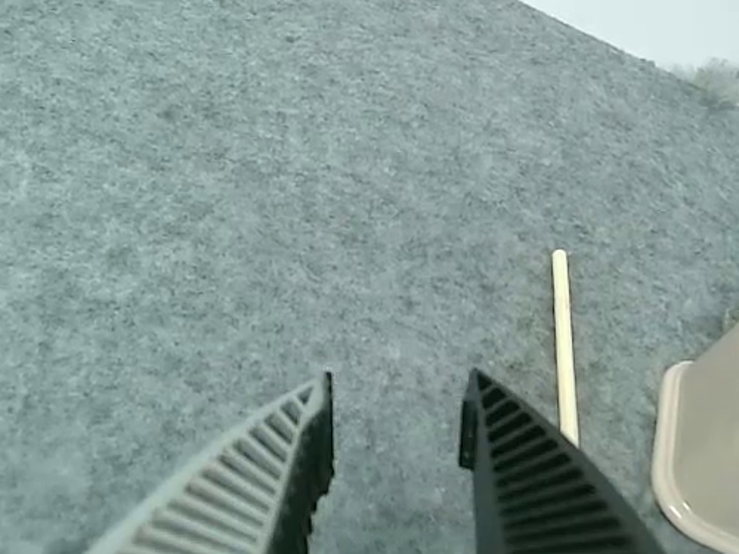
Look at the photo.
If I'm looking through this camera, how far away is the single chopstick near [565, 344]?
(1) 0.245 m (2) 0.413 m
(1)
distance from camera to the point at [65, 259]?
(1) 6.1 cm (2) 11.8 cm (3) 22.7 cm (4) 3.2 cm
(3)
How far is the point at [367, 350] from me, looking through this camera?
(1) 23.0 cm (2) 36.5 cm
(1)
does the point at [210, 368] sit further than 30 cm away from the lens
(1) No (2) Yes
(1)
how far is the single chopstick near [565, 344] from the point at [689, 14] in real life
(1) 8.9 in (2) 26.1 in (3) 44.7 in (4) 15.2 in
(1)
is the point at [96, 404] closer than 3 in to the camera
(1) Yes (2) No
(2)
